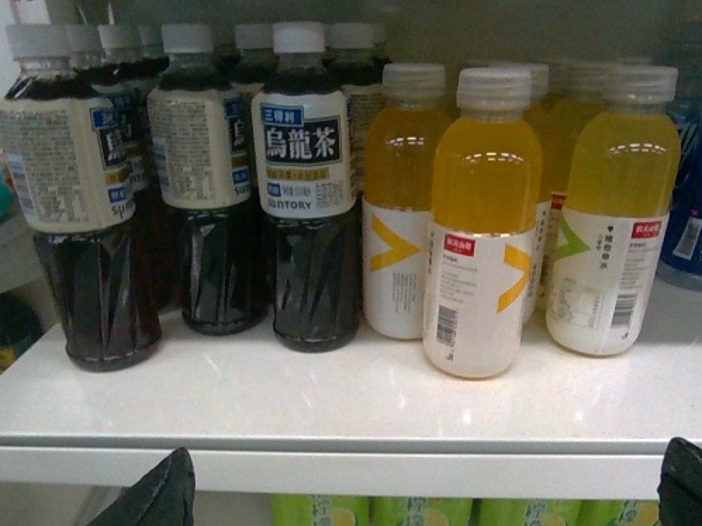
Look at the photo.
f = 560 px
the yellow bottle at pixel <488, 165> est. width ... 0.060 metres
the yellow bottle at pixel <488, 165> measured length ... 0.187 metres
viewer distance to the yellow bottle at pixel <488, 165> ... 0.314 metres
